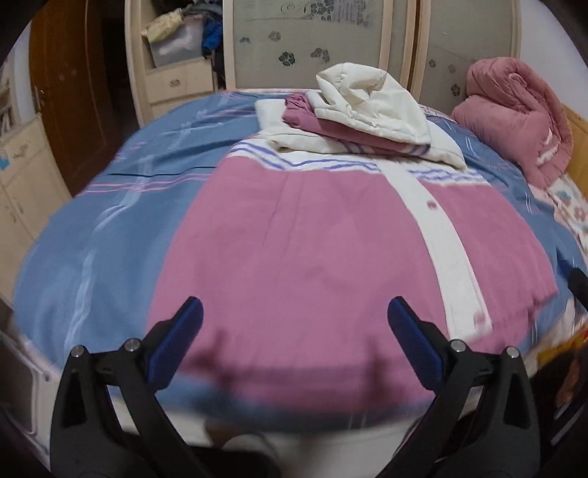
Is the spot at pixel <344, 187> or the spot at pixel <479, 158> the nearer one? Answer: Looking at the spot at pixel <344, 187> and the spot at pixel <479, 158>, what sits nearer the lens is the spot at pixel <344, 187>.
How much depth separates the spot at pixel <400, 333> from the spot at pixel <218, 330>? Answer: The camera's distance to the spot at pixel <218, 330> is greater than its distance to the spot at pixel <400, 333> by 0.050 m.
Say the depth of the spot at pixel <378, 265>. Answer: The range from the camera to the spot at pixel <378, 265> is 0.202 m.
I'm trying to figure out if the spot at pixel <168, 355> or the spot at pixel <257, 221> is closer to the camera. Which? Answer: Between the spot at pixel <168, 355> and the spot at pixel <257, 221>, the one more in the foreground is the spot at pixel <168, 355>.
